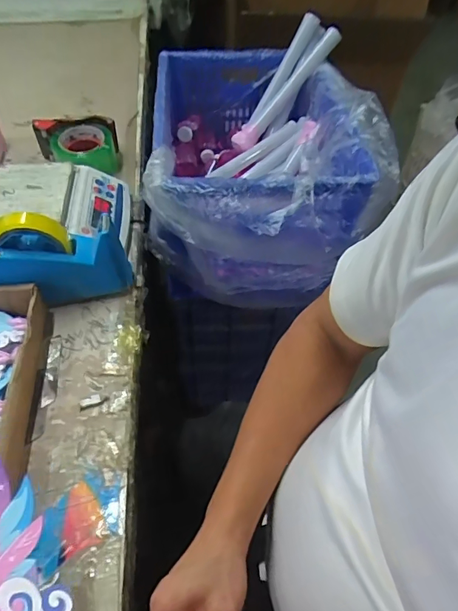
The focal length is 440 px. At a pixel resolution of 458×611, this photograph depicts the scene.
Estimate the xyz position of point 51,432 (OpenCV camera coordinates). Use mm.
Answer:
(-202, 145, 502)

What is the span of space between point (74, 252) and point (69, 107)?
558mm

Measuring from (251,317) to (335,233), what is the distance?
0.294 metres

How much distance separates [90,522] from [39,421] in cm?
13.6

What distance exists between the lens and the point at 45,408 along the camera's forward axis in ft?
1.701

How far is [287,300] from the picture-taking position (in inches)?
30.96

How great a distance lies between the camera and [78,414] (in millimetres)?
514

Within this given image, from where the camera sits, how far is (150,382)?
106.9 cm

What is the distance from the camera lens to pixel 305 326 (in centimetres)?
40.3

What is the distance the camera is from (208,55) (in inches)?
38.06

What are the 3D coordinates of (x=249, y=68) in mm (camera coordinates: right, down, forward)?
(48, -558, 1035)

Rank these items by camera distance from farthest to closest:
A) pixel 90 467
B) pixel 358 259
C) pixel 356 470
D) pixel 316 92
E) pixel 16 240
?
pixel 316 92, pixel 16 240, pixel 90 467, pixel 358 259, pixel 356 470

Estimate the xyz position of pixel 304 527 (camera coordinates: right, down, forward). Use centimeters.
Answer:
(5.8, 17.1, 33.9)

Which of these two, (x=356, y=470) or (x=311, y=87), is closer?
(x=356, y=470)

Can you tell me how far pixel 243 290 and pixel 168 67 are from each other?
1.770 ft

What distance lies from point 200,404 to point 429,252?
97.6 cm

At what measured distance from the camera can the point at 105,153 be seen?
0.819 m

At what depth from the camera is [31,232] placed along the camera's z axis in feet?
1.780

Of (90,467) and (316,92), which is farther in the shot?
(316,92)

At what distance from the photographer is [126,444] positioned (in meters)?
0.489

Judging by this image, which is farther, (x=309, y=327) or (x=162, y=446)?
(x=162, y=446)

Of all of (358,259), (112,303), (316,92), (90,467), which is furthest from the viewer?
(316,92)

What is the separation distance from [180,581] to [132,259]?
1.470ft
